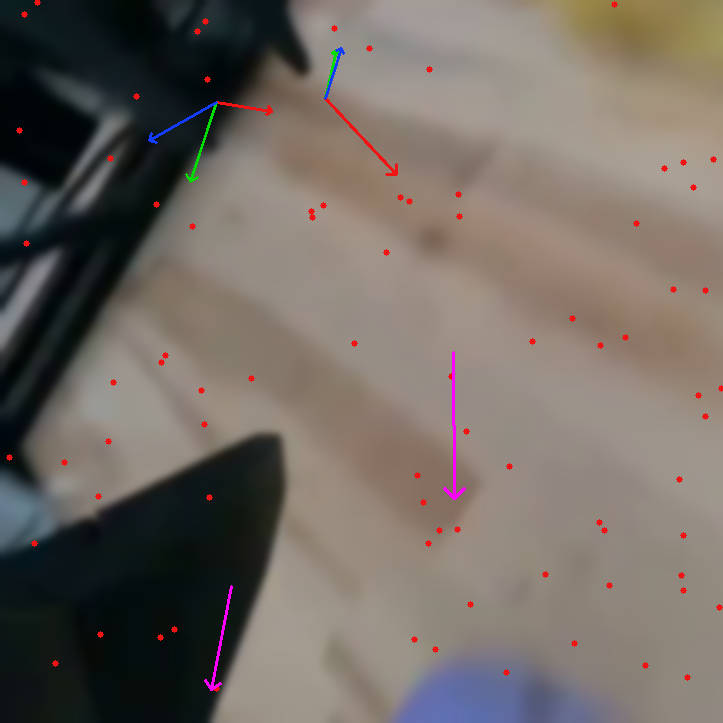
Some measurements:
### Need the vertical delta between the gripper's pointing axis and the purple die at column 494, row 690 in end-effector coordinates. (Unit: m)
down 0.210 metres

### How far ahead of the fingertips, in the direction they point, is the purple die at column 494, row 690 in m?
0.149 metres

